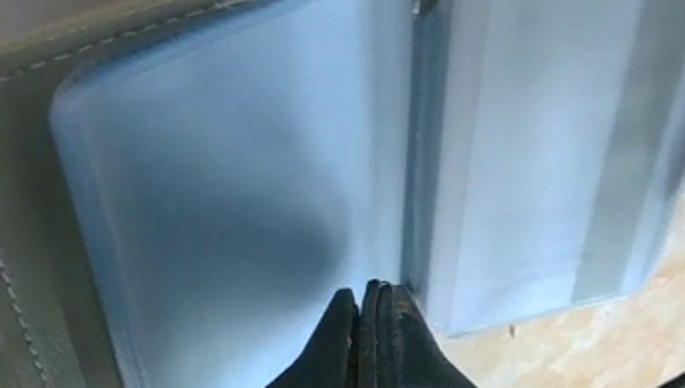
Which is more close to camera, the spot at pixel [210, 194] or the spot at pixel [517, 297]? spot at pixel [210, 194]
Which is more close to camera, the spot at pixel [476, 34] or the spot at pixel [569, 161]? spot at pixel [476, 34]
Which is more close to camera, the spot at pixel [113, 30] or the spot at pixel [608, 250]? spot at pixel [113, 30]
From the camera, how far is the spot at pixel [264, 54]? Measure in cm. Leave out the unit. 11.5
How far are the spot at pixel [210, 194] and the spot at pixel [608, 250] from each other? Measure in cm. Leave out the unit. 10.3
